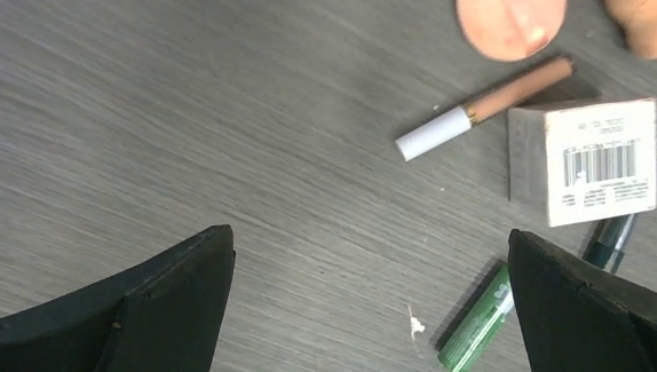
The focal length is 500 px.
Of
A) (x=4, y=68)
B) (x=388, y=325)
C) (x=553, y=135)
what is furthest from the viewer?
(x=388, y=325)

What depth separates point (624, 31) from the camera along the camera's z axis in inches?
10.11

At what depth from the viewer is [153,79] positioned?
0.253 meters

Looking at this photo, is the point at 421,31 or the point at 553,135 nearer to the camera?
the point at 553,135

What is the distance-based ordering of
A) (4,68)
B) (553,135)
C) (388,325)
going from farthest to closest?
1. (388,325)
2. (4,68)
3. (553,135)

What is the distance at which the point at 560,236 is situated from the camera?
281 mm

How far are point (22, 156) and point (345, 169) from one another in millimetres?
161

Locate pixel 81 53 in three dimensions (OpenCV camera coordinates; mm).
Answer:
(-118, -64, 250)

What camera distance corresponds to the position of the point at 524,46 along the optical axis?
24.7cm

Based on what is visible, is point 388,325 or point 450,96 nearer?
point 450,96

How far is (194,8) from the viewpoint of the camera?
9.73 inches

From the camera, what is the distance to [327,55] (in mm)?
254

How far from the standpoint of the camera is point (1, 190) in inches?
10.32

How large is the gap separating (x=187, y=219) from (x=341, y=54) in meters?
0.118

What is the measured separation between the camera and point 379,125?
26.3 centimetres

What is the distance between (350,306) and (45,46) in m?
0.204

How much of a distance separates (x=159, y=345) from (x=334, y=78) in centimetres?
18.0

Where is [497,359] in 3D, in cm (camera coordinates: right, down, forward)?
(10.4, 10.7, 29.6)

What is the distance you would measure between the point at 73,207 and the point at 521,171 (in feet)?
0.763

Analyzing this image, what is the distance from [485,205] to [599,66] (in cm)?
10.0

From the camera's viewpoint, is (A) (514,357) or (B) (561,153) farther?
(A) (514,357)

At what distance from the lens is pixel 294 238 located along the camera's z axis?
274 mm

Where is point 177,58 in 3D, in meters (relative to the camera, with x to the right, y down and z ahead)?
(-0.074, -0.063, 0.252)
